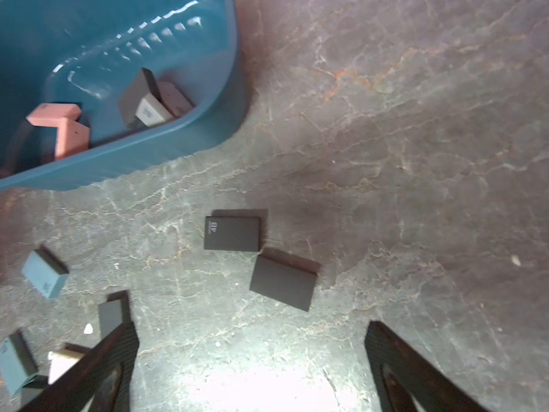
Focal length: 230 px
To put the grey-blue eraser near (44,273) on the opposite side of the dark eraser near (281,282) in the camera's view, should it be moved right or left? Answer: right
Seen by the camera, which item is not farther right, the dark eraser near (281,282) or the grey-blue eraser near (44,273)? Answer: the grey-blue eraser
